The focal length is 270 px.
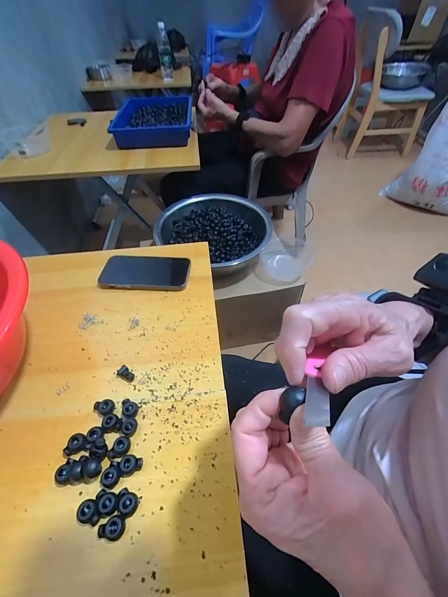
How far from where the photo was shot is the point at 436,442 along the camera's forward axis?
189mm

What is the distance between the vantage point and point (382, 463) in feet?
0.719

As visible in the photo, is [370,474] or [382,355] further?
[370,474]

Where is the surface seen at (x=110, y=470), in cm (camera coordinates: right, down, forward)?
(-11.3, 17.1, 26.8)

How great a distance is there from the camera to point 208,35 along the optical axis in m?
2.137

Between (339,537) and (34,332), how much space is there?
0.424 meters

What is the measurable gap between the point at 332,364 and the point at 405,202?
5.697 ft

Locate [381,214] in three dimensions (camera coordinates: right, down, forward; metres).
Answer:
(0.853, -0.454, 1.460)

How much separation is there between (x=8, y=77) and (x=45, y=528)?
1227 mm

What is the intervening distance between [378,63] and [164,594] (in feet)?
7.994

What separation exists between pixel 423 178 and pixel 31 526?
179.9cm

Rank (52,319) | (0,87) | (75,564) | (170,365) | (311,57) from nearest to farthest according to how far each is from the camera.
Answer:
(75,564), (170,365), (52,319), (311,57), (0,87)

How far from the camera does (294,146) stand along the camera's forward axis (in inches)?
32.35

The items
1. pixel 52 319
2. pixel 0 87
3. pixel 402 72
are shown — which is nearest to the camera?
pixel 52 319

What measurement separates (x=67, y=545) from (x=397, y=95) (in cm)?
240.0

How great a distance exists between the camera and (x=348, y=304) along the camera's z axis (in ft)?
0.559

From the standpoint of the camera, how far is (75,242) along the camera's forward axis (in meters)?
1.282

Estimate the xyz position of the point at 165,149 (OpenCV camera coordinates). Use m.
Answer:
(-0.183, -0.465, 0.842)

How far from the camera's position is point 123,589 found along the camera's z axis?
0.221 meters

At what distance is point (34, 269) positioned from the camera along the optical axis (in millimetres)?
475

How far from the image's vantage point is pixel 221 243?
0.795m

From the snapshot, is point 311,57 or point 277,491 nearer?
point 277,491
